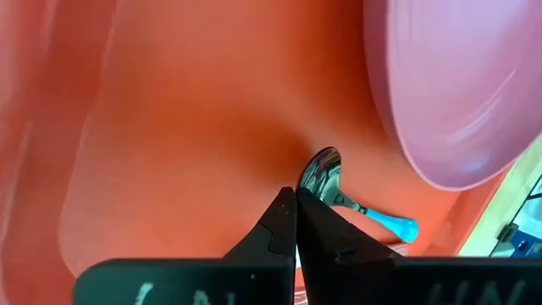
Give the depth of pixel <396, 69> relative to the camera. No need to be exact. 14 cm
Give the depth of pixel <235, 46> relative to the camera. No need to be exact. 11 cm
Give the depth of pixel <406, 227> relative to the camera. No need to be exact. 23 cm
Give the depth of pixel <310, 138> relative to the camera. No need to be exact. 14 cm
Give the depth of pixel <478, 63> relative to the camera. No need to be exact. 18 cm
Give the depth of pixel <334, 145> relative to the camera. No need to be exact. 15 cm
